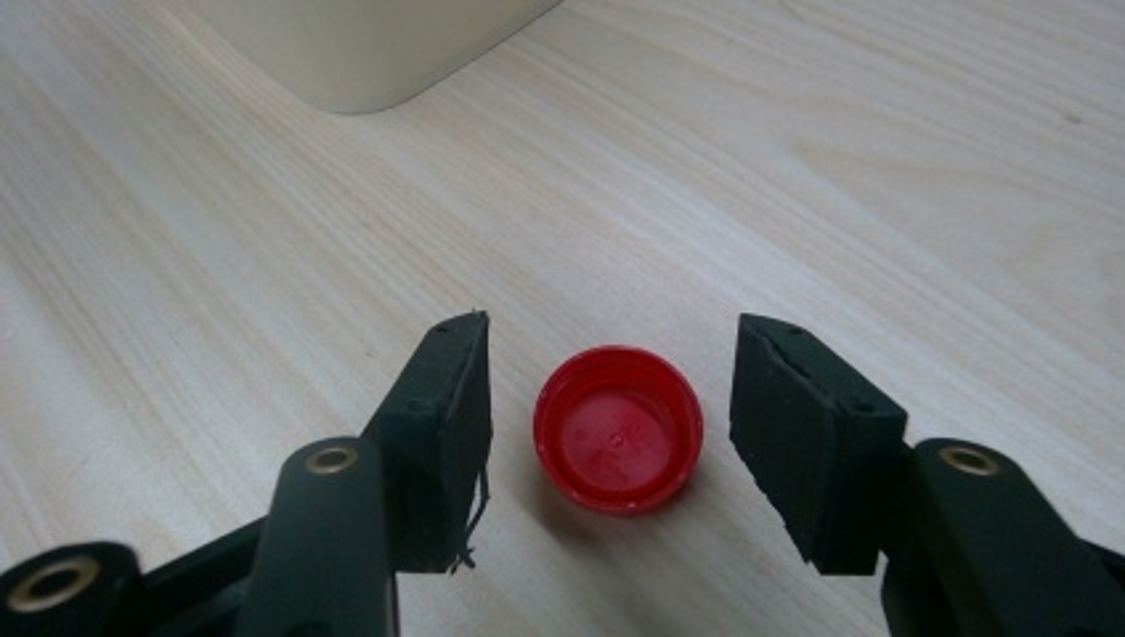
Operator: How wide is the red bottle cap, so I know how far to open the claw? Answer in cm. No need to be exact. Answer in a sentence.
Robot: The red bottle cap measures 3 centimetres across.
